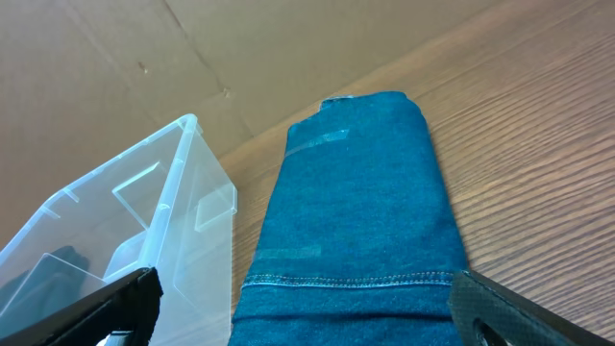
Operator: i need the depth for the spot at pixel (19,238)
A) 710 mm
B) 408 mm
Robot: B
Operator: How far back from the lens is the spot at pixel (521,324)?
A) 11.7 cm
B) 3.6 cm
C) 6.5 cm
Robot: C
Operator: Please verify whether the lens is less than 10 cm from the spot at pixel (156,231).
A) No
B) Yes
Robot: A
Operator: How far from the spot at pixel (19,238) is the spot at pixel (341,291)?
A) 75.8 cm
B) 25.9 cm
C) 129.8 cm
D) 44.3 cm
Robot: D
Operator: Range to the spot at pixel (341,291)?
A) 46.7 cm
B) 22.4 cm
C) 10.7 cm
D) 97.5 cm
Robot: B
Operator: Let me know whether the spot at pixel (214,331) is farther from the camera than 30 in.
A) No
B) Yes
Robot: A
